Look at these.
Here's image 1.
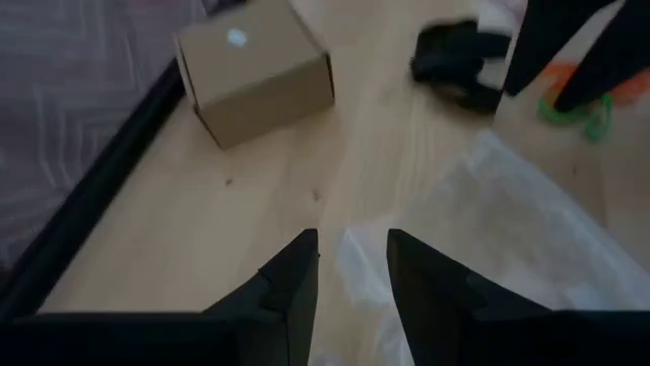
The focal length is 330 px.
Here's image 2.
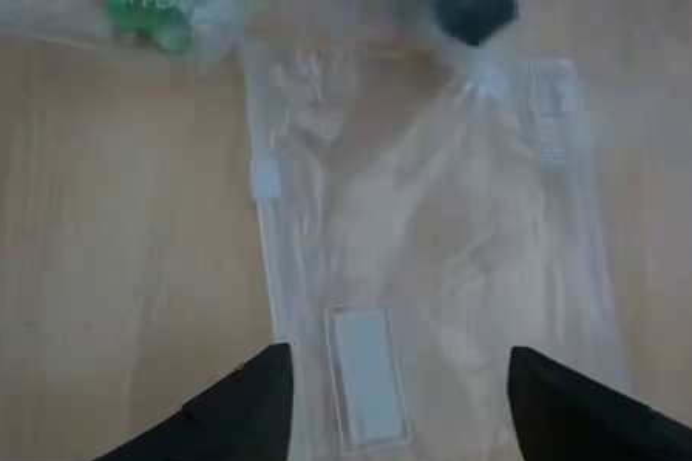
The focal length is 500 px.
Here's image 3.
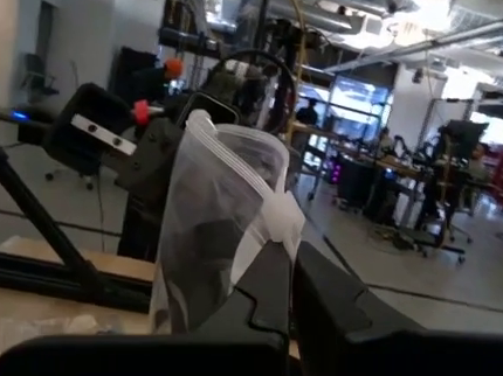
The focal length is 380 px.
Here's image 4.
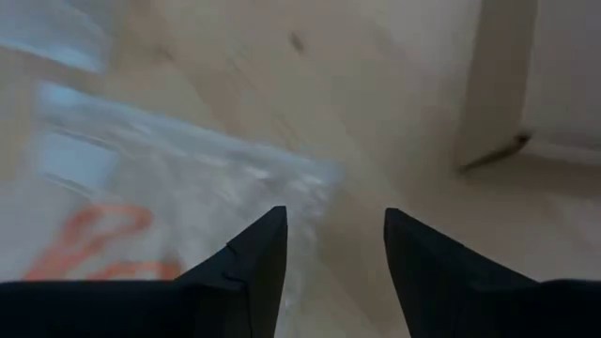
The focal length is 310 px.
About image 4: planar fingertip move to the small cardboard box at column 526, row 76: right: 5.1 cm; up: 5.1 cm
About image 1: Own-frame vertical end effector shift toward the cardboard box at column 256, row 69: up
